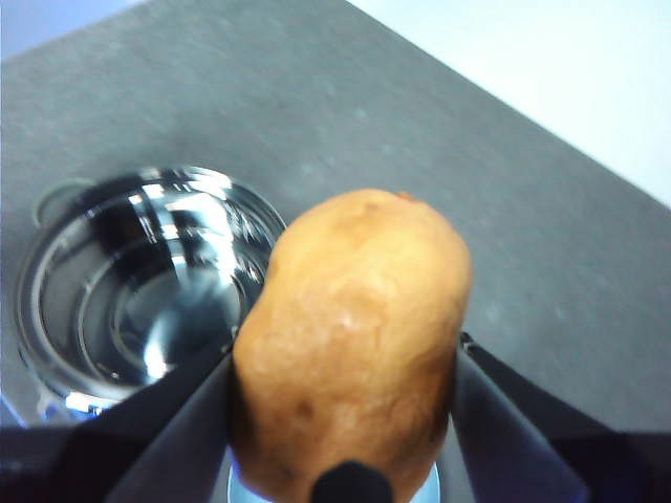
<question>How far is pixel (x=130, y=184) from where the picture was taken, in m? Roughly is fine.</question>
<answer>Its depth is about 0.45 metres.</answer>
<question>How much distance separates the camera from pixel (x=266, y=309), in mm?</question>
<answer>Looks like 105 millimetres.</answer>
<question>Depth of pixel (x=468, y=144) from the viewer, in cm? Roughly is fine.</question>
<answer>Looks like 72 centimetres.</answer>
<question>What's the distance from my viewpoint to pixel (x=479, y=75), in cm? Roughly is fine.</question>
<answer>It's about 79 centimetres away.</answer>
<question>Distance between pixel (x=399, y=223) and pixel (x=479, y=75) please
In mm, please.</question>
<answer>Roughly 767 millimetres.</answer>
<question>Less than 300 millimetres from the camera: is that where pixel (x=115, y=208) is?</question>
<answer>no</answer>
